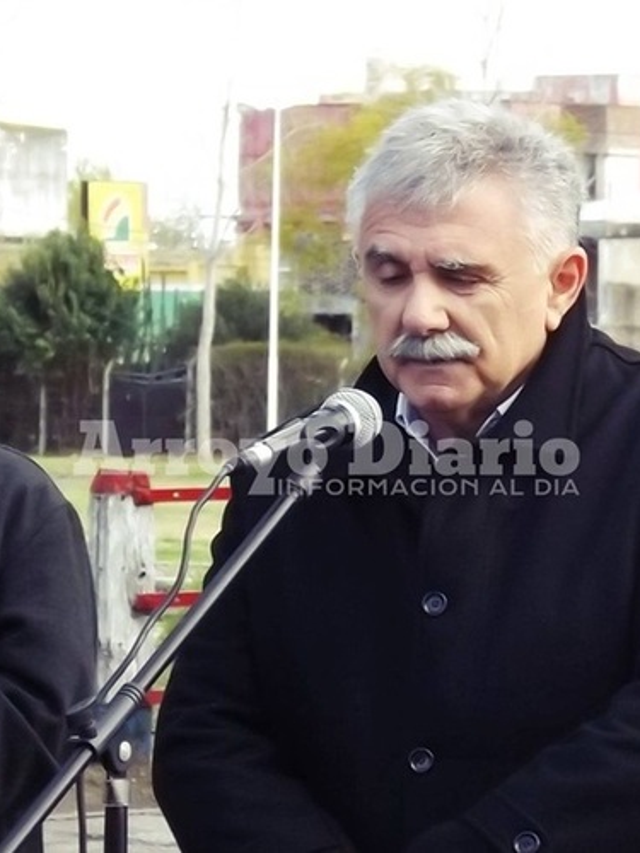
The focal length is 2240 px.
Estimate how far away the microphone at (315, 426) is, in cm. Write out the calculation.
Edge pixels: (226, 465), (382, 427)
Real size across the view ≈ 20.3 cm
Size in the image = √((382 - 226)² + (465 - 427)²) = 161 px
Depth = focal length × real size / size in the image = 2240 × 20.3 / 161 = 282.4 cm
